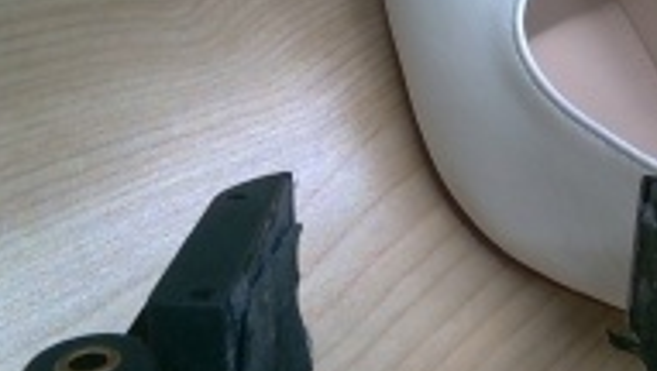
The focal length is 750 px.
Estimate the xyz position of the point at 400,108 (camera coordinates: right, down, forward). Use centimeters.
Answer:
(1.8, -1.8, 17.8)

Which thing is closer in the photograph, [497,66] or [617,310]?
[497,66]

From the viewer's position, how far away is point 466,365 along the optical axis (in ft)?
0.514

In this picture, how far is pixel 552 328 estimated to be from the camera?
167 mm

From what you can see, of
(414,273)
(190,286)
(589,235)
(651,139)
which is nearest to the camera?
(190,286)

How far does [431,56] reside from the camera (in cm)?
16.0

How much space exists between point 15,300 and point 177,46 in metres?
0.062

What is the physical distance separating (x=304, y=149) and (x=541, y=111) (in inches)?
2.08

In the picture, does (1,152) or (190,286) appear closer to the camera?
(190,286)

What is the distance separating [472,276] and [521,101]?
4.3cm

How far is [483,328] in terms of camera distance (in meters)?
0.162

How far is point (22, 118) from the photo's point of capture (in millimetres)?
148

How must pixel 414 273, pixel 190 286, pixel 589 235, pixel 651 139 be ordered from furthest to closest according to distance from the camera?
pixel 651 139
pixel 414 273
pixel 589 235
pixel 190 286

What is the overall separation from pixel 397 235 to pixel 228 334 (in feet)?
0.308

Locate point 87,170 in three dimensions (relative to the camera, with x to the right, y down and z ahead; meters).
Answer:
(-0.046, -0.003, 0.148)

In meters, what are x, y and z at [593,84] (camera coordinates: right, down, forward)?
(0.068, -0.026, 0.188)

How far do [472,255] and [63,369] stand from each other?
0.371 feet

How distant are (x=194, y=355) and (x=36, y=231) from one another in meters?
0.079

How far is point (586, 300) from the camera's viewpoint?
17.3 centimetres

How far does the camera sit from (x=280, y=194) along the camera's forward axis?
0.326ft

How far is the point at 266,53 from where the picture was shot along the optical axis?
0.171 meters

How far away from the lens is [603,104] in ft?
0.613

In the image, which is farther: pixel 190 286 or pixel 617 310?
pixel 617 310
